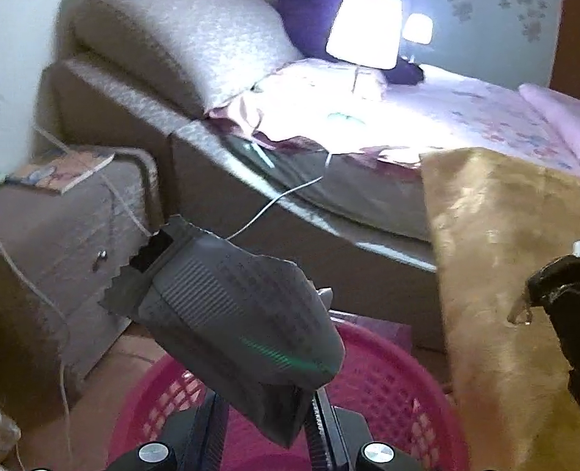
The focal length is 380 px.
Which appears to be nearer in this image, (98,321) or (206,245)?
(206,245)

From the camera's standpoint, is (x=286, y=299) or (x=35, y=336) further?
(x=35, y=336)

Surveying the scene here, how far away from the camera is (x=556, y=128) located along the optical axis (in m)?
1.260

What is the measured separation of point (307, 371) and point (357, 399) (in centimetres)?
20.5

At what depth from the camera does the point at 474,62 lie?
3043 mm

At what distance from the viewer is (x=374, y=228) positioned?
34.12 inches

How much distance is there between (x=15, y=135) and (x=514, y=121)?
1.671 meters

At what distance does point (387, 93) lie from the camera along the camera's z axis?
1290 mm

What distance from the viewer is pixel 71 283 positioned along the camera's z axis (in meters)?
0.682

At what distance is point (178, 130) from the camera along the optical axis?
2.812ft

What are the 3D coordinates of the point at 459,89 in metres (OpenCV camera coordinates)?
(0.836, -0.743, 1.637)

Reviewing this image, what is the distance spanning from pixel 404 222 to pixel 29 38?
1.076 m

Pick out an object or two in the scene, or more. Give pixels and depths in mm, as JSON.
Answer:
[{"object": "grey wrapper", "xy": [237, 319], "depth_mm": 80}, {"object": "pink basket", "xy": [390, 385], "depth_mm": 239}]

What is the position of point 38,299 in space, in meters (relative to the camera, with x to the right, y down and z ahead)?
(-0.464, 0.104, 0.580)

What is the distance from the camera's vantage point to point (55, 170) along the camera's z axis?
78.2cm

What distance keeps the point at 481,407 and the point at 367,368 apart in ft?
0.303

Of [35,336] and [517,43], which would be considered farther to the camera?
[517,43]

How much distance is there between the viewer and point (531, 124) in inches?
49.80
